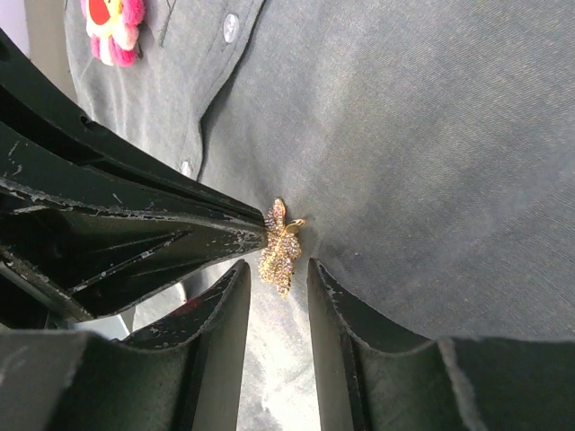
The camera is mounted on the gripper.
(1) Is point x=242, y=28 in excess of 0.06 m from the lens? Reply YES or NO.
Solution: YES
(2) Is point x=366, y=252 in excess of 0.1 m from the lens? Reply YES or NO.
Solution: YES
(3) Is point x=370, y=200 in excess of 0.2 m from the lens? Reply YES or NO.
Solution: NO
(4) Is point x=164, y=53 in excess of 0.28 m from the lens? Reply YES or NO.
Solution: NO
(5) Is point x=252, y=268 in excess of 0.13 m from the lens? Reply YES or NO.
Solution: YES
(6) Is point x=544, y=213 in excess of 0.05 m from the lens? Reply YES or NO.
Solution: YES
